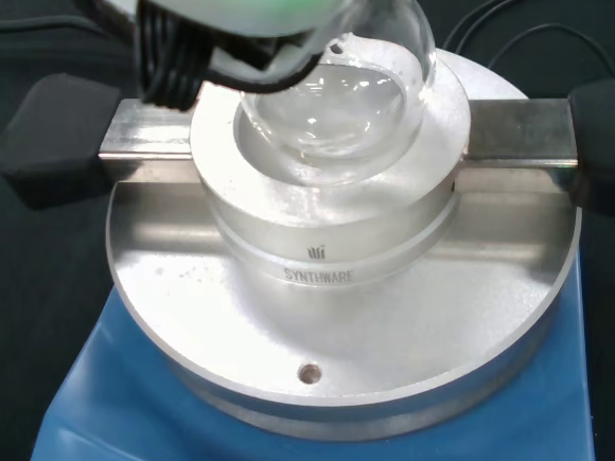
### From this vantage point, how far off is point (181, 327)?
Roughly 177mm

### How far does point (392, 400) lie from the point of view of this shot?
Roughly 160mm

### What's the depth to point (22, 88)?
Roughly 386mm

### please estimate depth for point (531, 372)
Roughly 196mm

